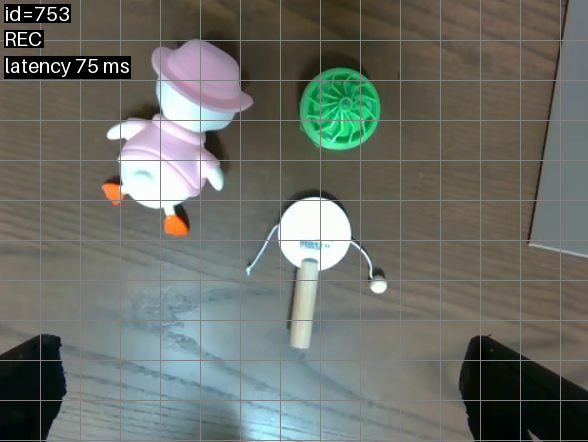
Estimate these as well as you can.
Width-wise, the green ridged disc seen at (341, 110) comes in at 2.0 inches.
